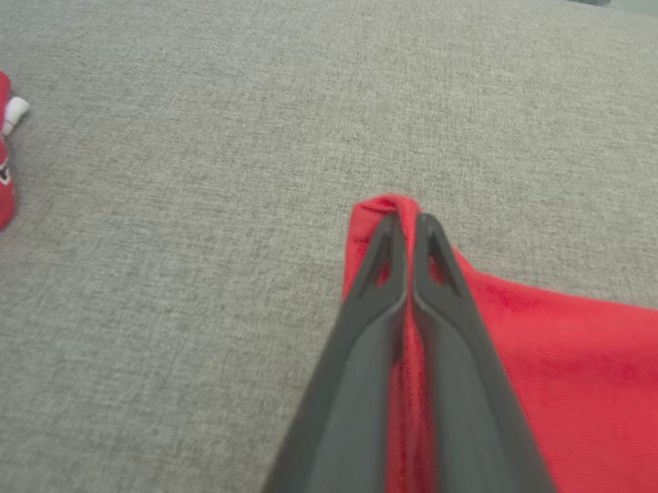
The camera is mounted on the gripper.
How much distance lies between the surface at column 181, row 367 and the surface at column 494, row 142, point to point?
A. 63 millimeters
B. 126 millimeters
B
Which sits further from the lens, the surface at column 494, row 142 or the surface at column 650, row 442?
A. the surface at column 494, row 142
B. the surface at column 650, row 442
A
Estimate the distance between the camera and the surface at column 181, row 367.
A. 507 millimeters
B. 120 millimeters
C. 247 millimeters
B
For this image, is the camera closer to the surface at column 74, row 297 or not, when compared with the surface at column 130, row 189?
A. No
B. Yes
B
